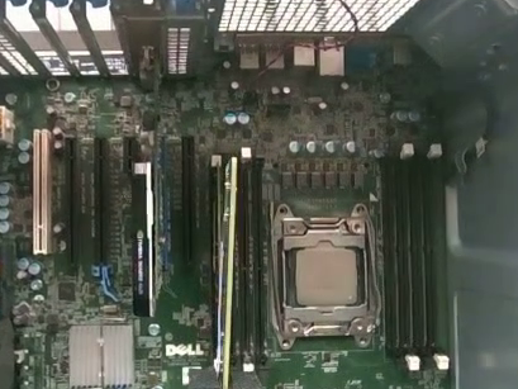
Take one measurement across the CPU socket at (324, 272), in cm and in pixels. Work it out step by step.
Physical span ~ 8.3 cm
Edges: (324, 218), (324, 336)
Span in the image = 336 - 218 = 118 px
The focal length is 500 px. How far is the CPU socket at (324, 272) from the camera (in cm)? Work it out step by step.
Distance from the camera = focal length * physical span / span in the image = 500 * 8.3 / 118 = 35.2 cm
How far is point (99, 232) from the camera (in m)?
0.350
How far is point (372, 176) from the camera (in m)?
0.365
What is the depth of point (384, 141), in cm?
36.5
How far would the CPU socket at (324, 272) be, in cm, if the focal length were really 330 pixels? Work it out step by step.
Distance from the camera = focal length * physical span / span in the image = 330 * 8.3 / 118 = 23.2 cm
